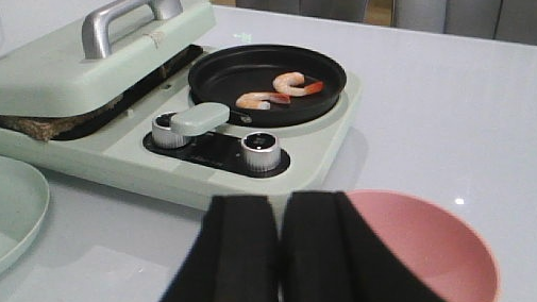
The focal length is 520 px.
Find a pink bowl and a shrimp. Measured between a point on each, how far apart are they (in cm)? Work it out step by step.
Pink bowl: at (438, 248), depth ≈ 38.6 cm
Shrimp: at (285, 83), depth ≈ 56.0 cm
Difference in the image plane ≈ 16.2 cm
Depth difference = 56.0 - 38.6 = 17.4 cm
Straight-line distance = √(difference in the image plane² + depth difference²) = √(16.2² + 17.4²) = 23.8 cm
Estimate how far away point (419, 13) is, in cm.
125.7
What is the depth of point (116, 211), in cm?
46.5
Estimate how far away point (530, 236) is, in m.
0.44
